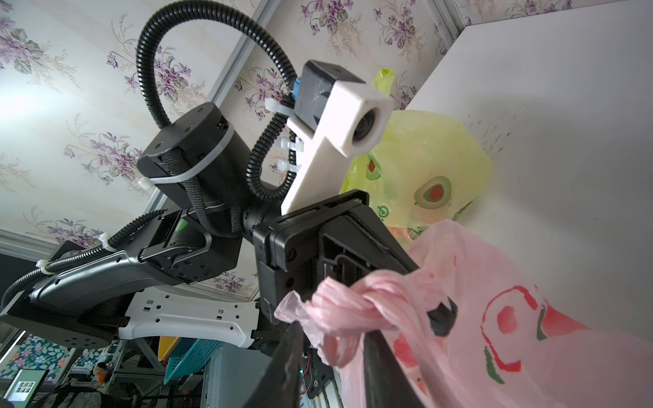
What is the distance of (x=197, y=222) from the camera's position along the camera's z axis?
7.97 inches

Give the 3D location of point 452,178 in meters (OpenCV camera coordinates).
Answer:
(0.166, -0.030, 0.309)

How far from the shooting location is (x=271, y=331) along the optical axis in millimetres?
418

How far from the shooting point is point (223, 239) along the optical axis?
209 mm

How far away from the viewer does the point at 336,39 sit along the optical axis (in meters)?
0.559

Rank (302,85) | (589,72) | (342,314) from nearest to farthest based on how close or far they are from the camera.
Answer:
(342,314) < (302,85) < (589,72)

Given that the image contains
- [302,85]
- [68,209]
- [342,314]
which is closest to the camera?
[342,314]

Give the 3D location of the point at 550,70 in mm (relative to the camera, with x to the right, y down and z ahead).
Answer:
(364, -203, 376)

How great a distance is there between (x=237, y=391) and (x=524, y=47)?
3.274 feet

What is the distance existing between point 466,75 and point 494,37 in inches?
3.57

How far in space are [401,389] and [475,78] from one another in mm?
594

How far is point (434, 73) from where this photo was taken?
23.34 inches

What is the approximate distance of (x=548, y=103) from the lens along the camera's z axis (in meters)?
0.356

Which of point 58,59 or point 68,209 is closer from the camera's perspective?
point 58,59

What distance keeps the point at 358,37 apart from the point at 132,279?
0.634 m

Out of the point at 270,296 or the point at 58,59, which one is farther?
the point at 58,59

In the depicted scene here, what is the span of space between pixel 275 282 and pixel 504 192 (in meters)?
0.370

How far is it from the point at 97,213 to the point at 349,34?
0.739 metres

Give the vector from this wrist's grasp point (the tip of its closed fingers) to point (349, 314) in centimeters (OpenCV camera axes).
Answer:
(0.7, -1.4, -1.4)

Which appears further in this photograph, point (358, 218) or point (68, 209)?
point (68, 209)

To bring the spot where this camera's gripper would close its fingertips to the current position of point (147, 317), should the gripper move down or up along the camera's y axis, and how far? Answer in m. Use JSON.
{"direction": "down", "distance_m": 0.103}

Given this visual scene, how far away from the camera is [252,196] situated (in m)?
0.194

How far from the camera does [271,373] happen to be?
6.8 centimetres

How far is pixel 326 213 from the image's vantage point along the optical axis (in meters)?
0.146

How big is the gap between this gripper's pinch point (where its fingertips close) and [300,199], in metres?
0.076

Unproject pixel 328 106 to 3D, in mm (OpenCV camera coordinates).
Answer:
(0, -47, 119)

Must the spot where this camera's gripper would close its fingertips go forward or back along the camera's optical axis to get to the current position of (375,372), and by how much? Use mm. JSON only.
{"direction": "back", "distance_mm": 26}
